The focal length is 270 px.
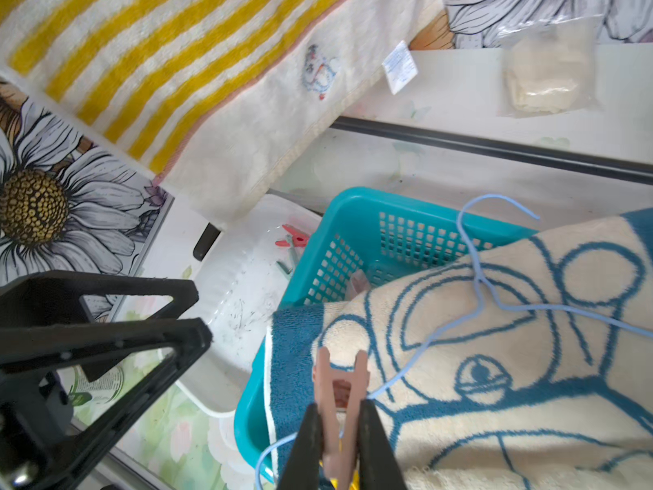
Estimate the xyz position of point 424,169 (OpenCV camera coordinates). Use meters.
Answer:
(0.144, -0.101, 0.397)

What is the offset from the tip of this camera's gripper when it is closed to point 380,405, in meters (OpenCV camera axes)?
(0.041, 0.070, 0.128)

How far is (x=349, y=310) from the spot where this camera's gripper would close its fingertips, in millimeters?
148

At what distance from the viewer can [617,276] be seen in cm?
18.2

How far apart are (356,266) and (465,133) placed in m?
0.25

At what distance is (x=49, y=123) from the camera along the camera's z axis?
417mm

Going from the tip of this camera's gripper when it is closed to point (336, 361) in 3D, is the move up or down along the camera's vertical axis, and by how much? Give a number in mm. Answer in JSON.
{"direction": "down", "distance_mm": 39}

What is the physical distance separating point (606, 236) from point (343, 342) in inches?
8.22

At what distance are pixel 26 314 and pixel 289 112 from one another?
23.0 centimetres

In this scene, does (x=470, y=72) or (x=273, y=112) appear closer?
(x=273, y=112)

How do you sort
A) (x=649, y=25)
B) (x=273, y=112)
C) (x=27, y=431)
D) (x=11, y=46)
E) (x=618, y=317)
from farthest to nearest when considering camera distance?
(x=649, y=25)
(x=273, y=112)
(x=618, y=317)
(x=11, y=46)
(x=27, y=431)

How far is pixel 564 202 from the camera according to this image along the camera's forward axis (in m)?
0.33

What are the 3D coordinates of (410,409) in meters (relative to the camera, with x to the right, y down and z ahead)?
(0.069, 0.126, 0.217)

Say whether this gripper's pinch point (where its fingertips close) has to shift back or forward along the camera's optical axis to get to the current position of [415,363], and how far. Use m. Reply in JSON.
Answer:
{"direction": "forward", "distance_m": 0.126}

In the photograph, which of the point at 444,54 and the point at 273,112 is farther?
the point at 444,54

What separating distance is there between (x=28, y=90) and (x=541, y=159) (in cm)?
44.9

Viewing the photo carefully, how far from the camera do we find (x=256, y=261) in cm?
42.0

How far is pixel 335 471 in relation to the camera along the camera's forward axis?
74 millimetres

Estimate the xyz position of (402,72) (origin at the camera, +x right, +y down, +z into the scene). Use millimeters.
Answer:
(86, -181, 314)

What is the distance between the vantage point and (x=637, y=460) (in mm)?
157

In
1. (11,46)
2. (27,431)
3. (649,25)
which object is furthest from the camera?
(649,25)

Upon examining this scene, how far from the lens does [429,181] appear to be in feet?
1.27

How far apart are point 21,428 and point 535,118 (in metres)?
0.53

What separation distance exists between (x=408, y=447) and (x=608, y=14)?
0.57 meters

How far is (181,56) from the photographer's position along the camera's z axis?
0.19 meters

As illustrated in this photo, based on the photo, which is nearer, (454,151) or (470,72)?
(454,151)

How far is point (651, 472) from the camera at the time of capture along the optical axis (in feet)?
0.49
